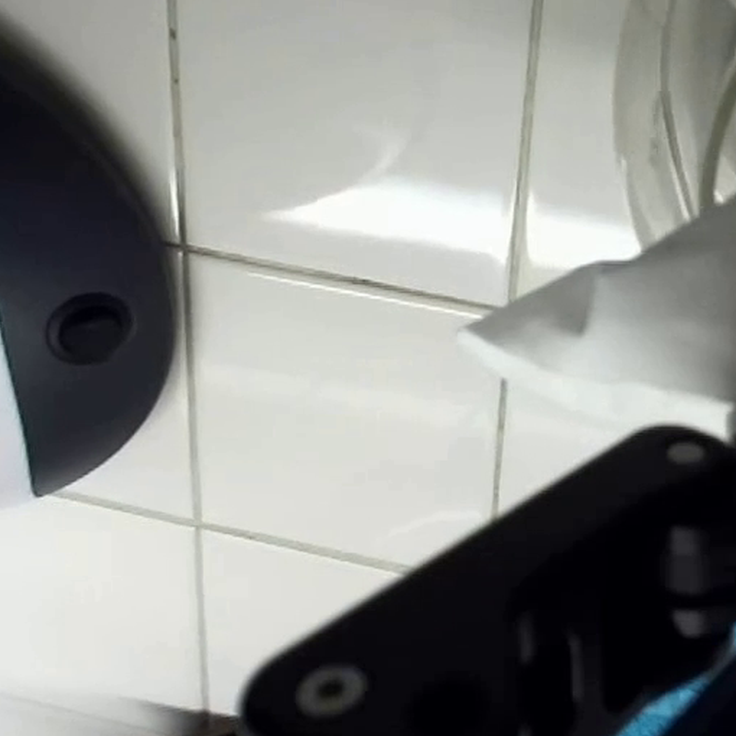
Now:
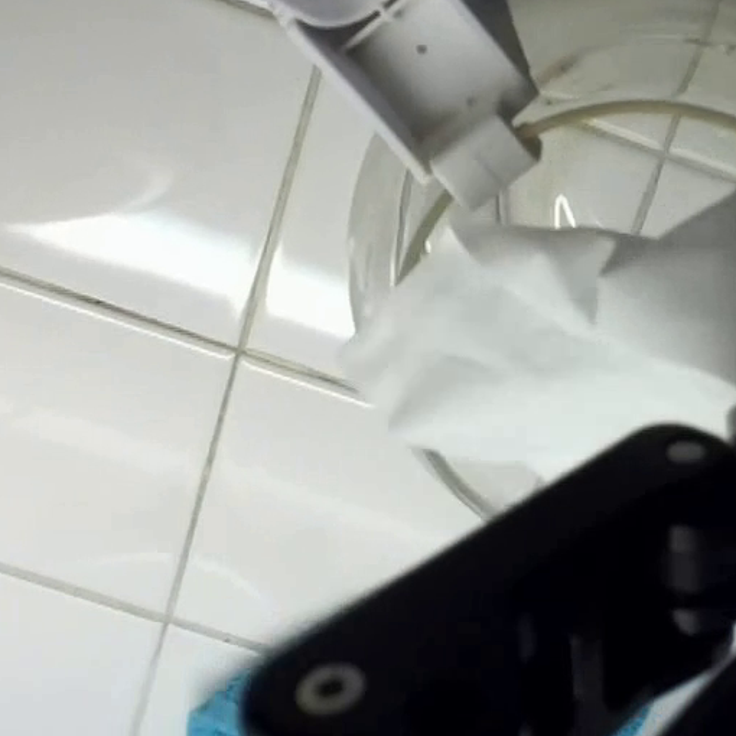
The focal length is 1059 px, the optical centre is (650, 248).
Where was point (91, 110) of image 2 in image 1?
[320, 84]
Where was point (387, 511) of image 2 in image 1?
hidden
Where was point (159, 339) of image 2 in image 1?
[429, 310]
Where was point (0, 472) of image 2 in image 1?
[307, 460]
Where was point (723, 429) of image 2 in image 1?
moved
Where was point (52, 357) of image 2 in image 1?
[332, 342]
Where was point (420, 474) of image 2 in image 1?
hidden
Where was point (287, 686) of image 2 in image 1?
on the gripper
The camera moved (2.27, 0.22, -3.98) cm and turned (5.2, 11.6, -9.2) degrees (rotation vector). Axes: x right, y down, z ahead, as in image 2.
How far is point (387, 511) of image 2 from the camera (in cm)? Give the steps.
Match in image 1: hidden, so can't triangulate
Depth ≈ 37.7 cm
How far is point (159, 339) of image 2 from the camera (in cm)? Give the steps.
Match in image 1: (429, 310)
Lens distortion: small
Without the rotation = (429, 310) rotated by (-5.2, -11.6, 9.2) degrees = (174, 357)
Shift in y = 357 - 339 = 18 px
Pixels from centre = 357 - 248 = 109 px
Depth = (focal length × move down - pixels from centre × move ahead) / shift = (1059 × 0.22 - 109 × (-3.98)) / 18 = (232.98 - (-433.82)) / 18 = 666.8 / 18 = 37.0 cm
